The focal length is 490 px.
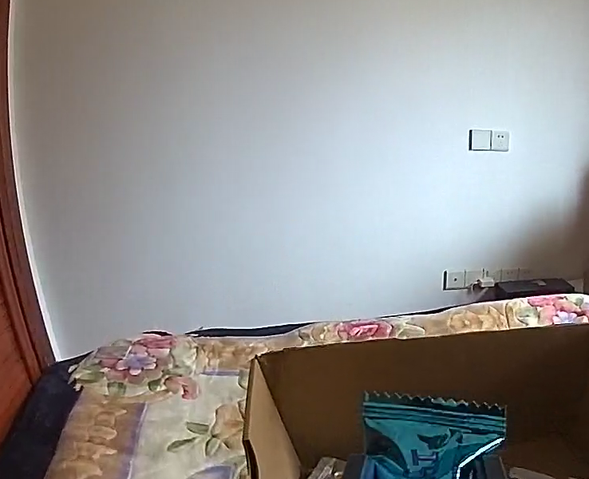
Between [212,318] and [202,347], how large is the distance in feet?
2.932

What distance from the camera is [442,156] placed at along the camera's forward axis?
6.130 feet

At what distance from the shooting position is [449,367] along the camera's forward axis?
0.370 m

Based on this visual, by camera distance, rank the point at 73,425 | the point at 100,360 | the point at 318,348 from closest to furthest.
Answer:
the point at 318,348, the point at 73,425, the point at 100,360

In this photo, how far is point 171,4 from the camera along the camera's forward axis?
1.704 m

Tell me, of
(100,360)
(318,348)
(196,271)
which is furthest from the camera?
(196,271)

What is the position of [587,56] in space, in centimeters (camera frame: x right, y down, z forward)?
(115.9, -85.3, 172.7)

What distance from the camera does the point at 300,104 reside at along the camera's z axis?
182.1 centimetres

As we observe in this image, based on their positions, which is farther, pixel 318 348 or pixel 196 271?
pixel 196 271

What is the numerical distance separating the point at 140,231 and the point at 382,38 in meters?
1.183

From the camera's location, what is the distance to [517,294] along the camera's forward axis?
189.0 cm

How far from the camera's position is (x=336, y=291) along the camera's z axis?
201.6cm

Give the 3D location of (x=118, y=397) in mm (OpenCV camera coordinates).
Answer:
(-381, 302, 944)

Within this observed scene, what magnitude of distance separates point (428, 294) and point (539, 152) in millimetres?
776

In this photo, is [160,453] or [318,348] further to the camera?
[160,453]

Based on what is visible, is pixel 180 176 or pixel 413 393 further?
pixel 180 176

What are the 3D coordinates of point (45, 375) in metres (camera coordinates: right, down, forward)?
(-0.580, 0.262, 0.980)

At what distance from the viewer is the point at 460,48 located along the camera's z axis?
175.2 cm

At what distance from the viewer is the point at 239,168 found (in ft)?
6.178

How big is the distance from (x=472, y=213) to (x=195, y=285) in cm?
117.5

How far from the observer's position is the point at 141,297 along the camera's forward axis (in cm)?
201.6

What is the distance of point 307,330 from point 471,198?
1069mm

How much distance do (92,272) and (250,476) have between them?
1.919 m
